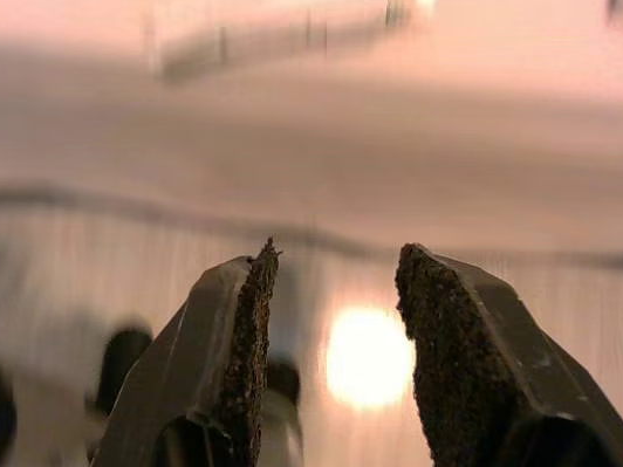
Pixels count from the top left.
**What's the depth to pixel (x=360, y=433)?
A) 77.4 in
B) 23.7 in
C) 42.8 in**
B) 23.7 in

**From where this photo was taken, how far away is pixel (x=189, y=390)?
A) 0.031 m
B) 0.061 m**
B) 0.061 m

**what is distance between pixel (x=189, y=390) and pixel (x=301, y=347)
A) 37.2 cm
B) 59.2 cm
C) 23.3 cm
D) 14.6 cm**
B) 59.2 cm

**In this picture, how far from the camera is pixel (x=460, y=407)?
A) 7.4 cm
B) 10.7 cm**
A) 7.4 cm

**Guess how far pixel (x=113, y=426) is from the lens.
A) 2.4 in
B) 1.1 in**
A) 2.4 in

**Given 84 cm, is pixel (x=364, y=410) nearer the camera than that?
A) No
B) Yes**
B) Yes

